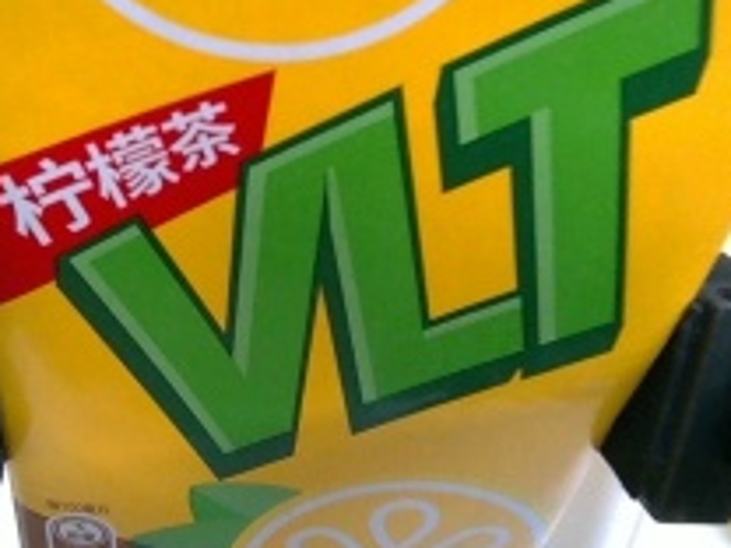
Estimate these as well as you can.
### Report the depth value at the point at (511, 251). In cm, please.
~6.8cm

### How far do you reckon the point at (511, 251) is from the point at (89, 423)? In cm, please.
~4.3cm

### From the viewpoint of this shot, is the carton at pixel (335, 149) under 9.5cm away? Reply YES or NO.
YES

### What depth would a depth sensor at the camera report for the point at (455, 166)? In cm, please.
~6.2cm

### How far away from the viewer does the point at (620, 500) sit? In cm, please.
~12.7cm

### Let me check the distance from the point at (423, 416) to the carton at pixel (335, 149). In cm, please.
~3.2cm

